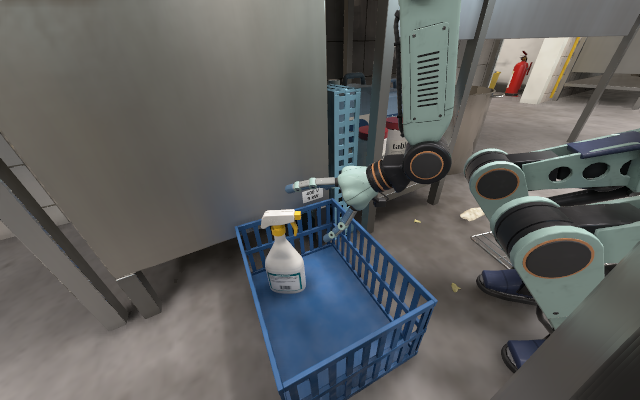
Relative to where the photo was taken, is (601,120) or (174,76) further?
(601,120)

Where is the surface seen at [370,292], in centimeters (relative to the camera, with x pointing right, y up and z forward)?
(14.1, -25.8, 64.5)

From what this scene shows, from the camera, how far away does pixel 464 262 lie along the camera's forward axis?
74.2 centimetres

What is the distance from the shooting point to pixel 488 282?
63.3cm

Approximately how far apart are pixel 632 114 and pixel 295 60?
3.374 metres

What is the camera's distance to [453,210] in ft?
3.215

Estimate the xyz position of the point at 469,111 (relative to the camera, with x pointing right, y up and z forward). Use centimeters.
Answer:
(69.2, 41.0, 107.2)

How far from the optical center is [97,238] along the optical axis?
475 millimetres

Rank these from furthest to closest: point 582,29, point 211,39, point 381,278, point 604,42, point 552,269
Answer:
point 604,42 → point 582,29 → point 381,278 → point 211,39 → point 552,269

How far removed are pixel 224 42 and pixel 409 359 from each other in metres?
0.757

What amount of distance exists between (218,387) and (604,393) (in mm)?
611

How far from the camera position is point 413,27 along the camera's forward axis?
0.294 metres

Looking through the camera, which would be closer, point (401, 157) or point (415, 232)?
point (401, 157)

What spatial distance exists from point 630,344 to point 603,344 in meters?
0.128

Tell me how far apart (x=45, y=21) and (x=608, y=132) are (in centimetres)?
292.2

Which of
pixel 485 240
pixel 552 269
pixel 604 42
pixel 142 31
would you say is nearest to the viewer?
pixel 552 269

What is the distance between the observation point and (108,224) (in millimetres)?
474

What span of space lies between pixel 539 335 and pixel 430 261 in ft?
0.938

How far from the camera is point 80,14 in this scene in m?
0.336

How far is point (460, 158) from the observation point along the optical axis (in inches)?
47.30

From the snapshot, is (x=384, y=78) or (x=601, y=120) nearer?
(x=384, y=78)

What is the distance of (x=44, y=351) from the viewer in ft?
1.834

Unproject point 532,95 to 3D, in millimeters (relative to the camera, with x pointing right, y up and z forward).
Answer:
(2397, 1179, 2612)
